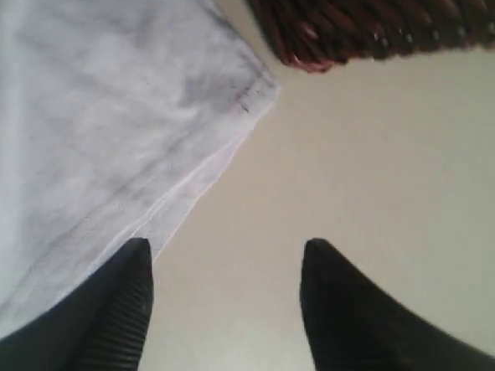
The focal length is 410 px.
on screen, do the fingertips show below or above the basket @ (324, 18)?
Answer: In the 2D image, the fingertips are below the basket @ (324, 18).
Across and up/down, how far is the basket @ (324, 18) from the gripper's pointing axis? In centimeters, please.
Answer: The gripper should go 5.9 cm to the right and 6.2 cm up.
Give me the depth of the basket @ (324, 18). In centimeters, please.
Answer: I'd say 24.8 cm.
